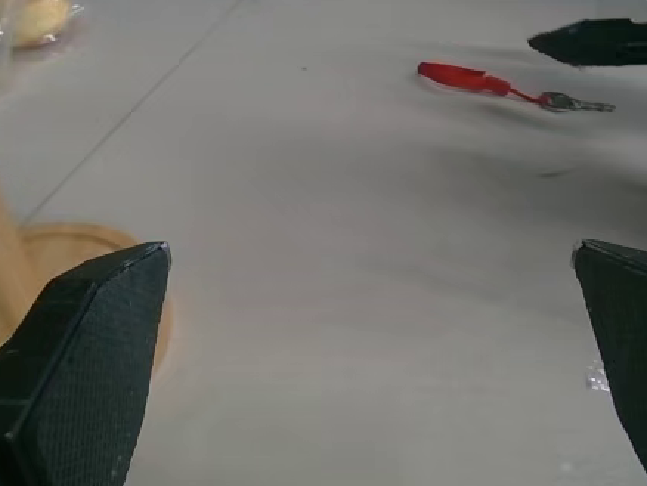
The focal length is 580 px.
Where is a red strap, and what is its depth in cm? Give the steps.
Position in the image: (463, 79)
Opposite edges: (419, 70), (519, 90)
Size in pixels = sqrt((519 - 419)**2 + (90 - 70)**2) = 102 px
True size ~ 7.5 cm
Distance = focal length * true size / size in pixels = 580 * 7.5 / 102 = 42.6 cm
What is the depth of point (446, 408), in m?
0.234
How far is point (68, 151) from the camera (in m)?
0.377
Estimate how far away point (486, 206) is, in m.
0.330
